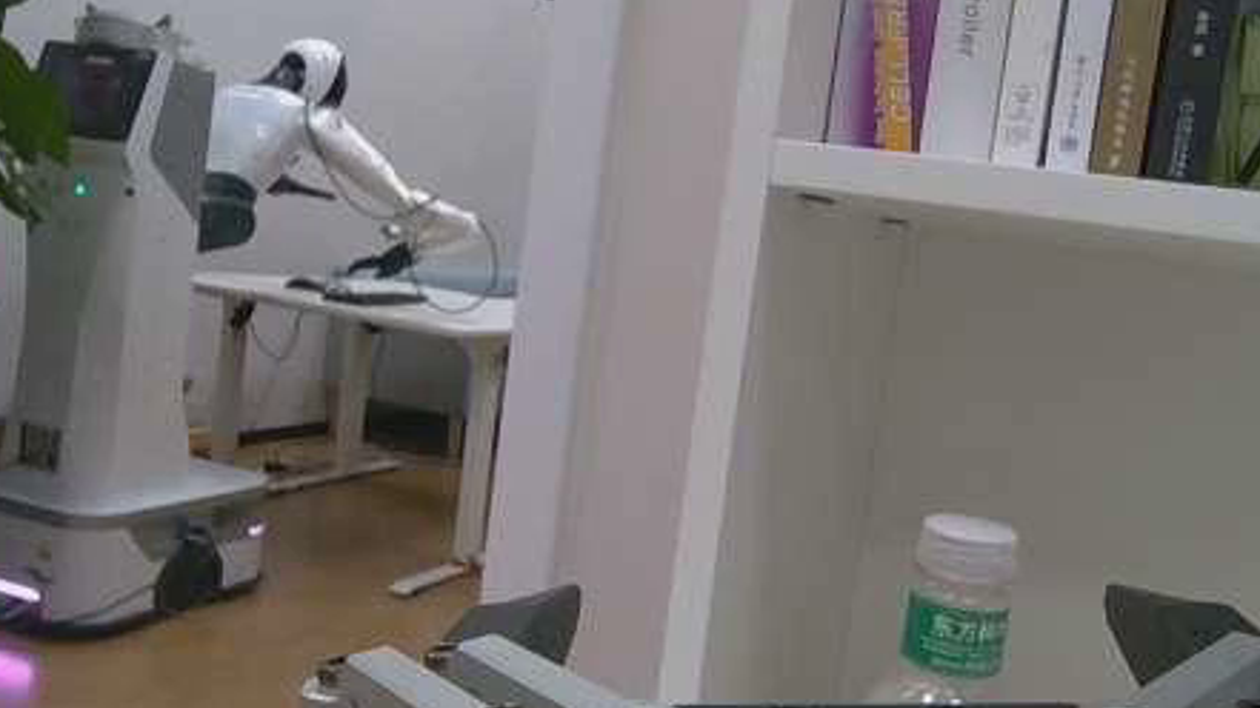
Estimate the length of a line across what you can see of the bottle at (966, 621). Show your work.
Real size: about 3.9 cm
Endpoints: (907, 603), (1002, 633)
Size in pixels = sqrt((1002 - 907)^2 + (633 - 603)^2) = 100 px
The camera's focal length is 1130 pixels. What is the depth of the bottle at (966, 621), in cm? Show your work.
Depth = focal length * real size / size in pixels = 1130 * 3.9 / 100 = 44.1 cm
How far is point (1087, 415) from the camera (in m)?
0.63
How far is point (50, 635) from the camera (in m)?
2.34
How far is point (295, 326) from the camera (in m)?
3.88
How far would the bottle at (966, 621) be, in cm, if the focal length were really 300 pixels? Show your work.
Depth = focal length * real size / size in pixels = 300 * 3.9 / 100 = 11.7 cm
